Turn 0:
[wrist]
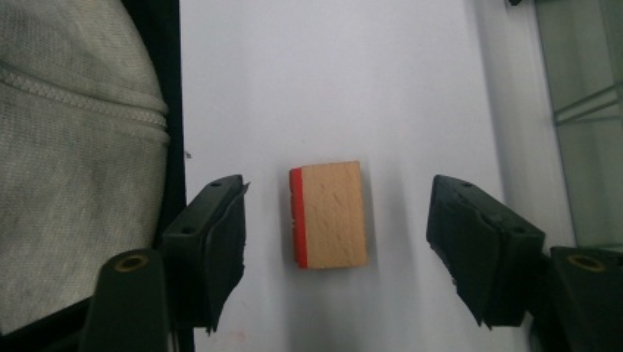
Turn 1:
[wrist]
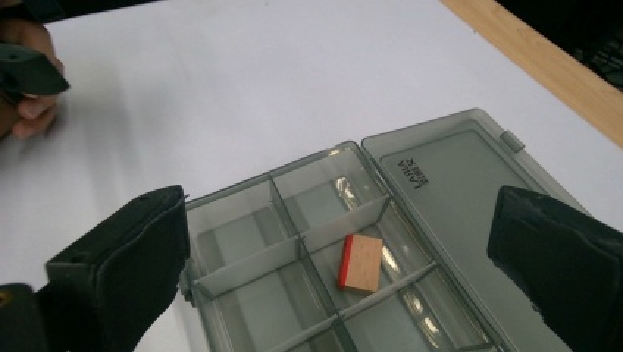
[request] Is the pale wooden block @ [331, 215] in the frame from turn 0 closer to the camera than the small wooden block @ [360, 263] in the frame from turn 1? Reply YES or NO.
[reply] YES
